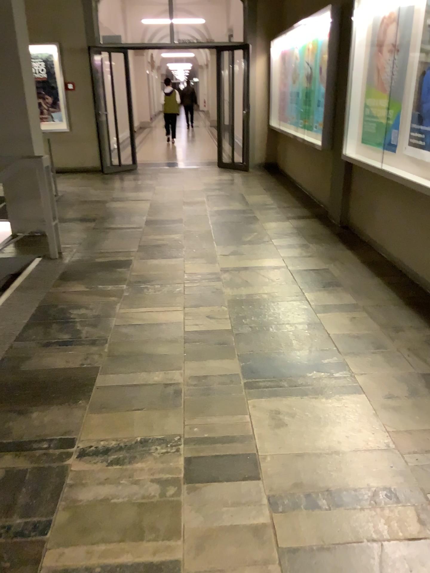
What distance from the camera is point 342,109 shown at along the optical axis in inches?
183

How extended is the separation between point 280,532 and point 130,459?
2.20 ft

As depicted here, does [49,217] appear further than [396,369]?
Yes

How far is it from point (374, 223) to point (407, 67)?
1.35 meters

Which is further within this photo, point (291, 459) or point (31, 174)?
point (31, 174)

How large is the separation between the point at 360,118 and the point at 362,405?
324cm

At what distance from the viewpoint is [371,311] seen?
3.20 m

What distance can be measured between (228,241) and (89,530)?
328cm

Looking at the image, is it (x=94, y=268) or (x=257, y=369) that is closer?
(x=257, y=369)

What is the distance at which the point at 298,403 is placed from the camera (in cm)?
227

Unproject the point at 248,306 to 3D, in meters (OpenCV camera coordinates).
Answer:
(0.24, 0.18, 3.27)

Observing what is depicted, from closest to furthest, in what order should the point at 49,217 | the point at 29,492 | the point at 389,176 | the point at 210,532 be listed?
the point at 210,532 < the point at 29,492 < the point at 389,176 < the point at 49,217

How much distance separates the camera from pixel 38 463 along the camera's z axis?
1923mm

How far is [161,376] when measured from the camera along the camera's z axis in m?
2.51

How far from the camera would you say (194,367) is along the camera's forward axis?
2578mm

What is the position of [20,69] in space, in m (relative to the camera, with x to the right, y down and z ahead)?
(-1.88, -2.05, 4.59)

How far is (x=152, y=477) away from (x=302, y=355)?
116cm

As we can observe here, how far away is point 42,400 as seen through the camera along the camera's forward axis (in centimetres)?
233

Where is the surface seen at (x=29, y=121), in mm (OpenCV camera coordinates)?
(-1814, -1564, 4641)

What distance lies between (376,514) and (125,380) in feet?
4.43

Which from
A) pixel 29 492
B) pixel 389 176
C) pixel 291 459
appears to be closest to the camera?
pixel 29 492

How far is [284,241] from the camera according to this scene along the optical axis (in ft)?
15.1

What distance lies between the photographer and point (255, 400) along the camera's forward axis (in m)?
2.30
